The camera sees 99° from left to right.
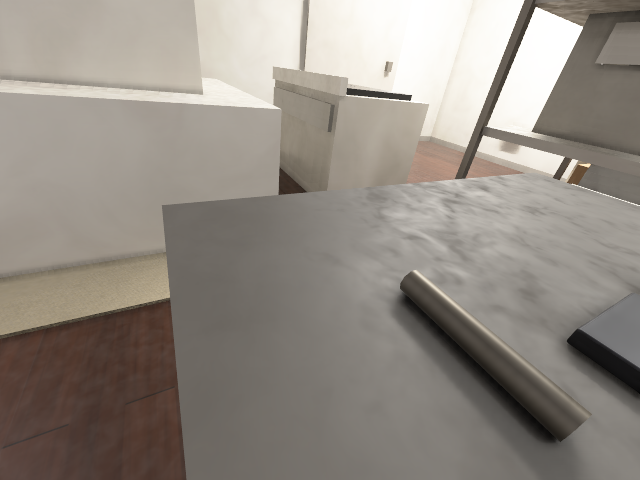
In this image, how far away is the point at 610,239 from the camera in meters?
0.340

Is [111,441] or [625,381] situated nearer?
[625,381]

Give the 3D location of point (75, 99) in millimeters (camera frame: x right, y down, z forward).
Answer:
(-863, -496, 961)

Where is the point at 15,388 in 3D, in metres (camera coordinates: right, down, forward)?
(-0.900, 0.439, 0.805)

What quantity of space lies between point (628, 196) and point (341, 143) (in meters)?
1.489

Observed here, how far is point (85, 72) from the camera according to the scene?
3.879 ft

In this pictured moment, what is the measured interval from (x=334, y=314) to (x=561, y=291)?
20.5 centimetres

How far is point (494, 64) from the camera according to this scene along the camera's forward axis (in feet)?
13.182

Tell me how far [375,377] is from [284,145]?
2703 millimetres

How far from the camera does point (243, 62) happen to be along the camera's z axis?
3195 mm

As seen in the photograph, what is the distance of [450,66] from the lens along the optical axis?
4563 mm

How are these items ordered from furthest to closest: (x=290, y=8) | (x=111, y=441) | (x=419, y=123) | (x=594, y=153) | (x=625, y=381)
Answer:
(x=290, y=8), (x=419, y=123), (x=594, y=153), (x=111, y=441), (x=625, y=381)

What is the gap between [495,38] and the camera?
3.953 meters

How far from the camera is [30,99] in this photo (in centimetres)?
91.2

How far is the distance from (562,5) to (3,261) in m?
2.447

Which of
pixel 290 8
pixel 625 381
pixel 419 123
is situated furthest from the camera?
pixel 290 8

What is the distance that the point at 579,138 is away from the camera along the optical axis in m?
1.203

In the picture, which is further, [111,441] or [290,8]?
[290,8]

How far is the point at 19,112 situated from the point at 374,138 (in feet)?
5.922

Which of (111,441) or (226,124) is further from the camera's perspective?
(226,124)

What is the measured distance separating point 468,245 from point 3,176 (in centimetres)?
148.4

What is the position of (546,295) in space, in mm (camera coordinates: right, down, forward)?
(188, 46, 227)

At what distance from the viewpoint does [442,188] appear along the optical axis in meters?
0.435
